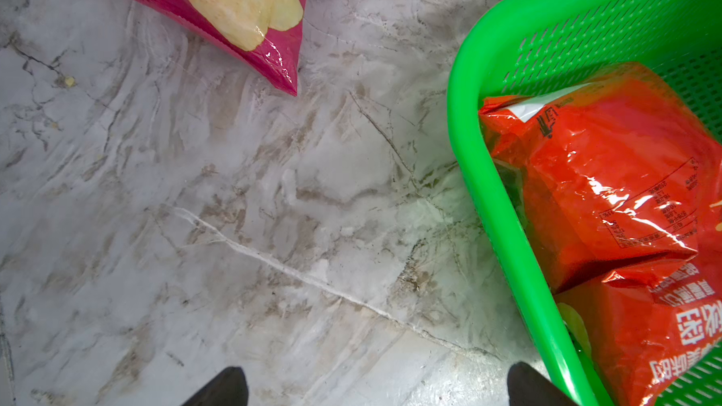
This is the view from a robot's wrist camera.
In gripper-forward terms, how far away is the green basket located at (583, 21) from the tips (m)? 0.138m.
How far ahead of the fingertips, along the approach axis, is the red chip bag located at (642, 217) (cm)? 6.4cm.
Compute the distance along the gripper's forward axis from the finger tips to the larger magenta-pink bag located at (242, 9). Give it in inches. 6.2in.
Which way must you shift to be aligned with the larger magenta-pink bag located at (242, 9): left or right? Left.
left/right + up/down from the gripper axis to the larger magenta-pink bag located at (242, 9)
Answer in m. 0.088m to the left, then 0.126m up.
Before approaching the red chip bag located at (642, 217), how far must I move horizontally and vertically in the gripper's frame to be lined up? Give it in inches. 5.4in to the right, then 1.1in up.
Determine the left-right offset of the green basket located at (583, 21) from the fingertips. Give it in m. 0.127m to the right.
